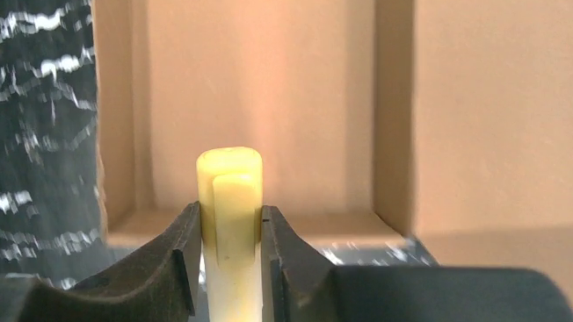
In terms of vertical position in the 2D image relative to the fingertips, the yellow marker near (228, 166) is further up.
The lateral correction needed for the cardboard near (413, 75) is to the right.
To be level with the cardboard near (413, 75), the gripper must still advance 9.8 cm.
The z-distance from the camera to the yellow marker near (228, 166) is 12.7 cm.
